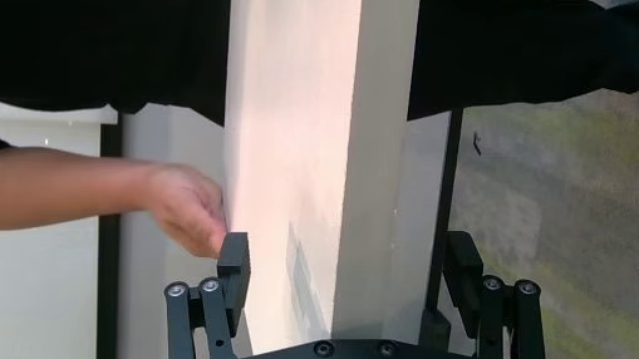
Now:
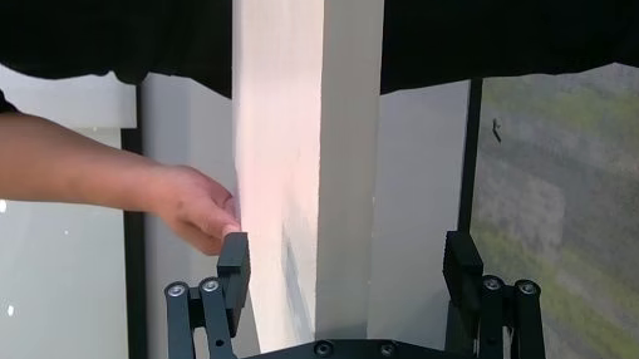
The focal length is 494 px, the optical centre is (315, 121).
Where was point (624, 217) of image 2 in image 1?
[598, 234]
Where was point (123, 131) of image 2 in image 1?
[103, 126]
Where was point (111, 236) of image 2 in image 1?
[84, 234]
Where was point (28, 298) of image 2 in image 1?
out of view
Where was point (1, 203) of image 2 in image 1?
out of view
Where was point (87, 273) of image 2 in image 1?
[57, 271]
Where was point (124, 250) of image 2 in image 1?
[97, 249]
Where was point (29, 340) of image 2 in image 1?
out of view
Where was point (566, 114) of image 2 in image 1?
[546, 130]
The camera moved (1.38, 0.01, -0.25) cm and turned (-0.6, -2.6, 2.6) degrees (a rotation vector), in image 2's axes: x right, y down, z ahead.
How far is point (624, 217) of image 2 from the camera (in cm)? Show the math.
Same point in image 1: (598, 234)
Lens distortion: small
With the camera's turn undone = (598, 234) rotated by (0.6, 2.6, -2.6) degrees = (633, 218)
Disparity in x = 633 − 624 = 9 px, too small to triangulate
Depth by eye ≈ 97.4 cm
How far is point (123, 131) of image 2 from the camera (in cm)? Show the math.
Same point in image 1: (103, 126)
Lens distortion: small
With the camera's turn undone = (103, 126) rotated by (0.6, 2.6, -2.6) degrees = (129, 130)
Disparity in x = 129 − 123 = 6 px, too small to triangulate
Depth by eye ≈ 130.8 cm
